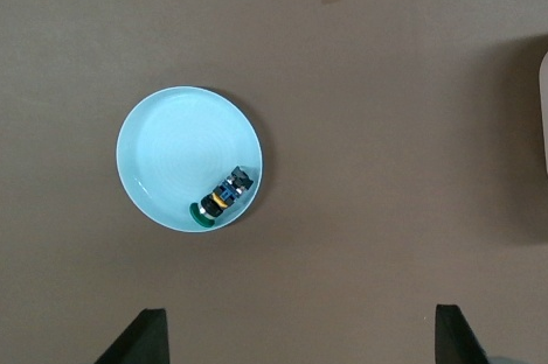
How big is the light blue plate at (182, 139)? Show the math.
True size ~ 18.4 cm
Edges: (189, 86), (189, 231)
Size in pixels = 231 - 86 = 145 px
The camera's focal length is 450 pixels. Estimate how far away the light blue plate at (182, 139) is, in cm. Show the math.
Depth = focal length * true size / size in pixels = 450 * 18.4 / 145 = 57.1 cm
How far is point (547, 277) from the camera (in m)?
0.57
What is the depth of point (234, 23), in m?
0.54
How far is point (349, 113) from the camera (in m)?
0.55
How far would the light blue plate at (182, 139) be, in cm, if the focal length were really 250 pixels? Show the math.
Depth = focal length * true size / size in pixels = 250 * 18.4 / 145 = 31.7 cm
